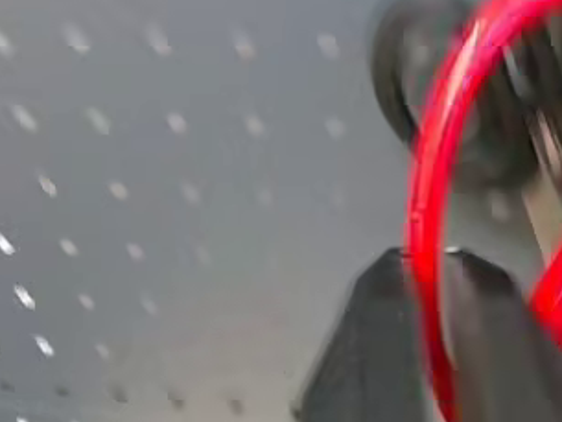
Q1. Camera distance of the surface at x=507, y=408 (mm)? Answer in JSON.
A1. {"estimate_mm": 82}

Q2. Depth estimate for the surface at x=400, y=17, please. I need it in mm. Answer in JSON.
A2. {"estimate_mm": 169}

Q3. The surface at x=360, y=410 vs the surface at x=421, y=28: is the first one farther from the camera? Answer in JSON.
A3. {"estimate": false}

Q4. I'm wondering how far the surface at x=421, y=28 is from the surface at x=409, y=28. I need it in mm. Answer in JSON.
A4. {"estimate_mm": 3}

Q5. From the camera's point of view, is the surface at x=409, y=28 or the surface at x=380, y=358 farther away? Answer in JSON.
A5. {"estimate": "surface at x=409, y=28"}

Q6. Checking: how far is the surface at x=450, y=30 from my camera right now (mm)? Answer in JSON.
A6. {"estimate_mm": 163}

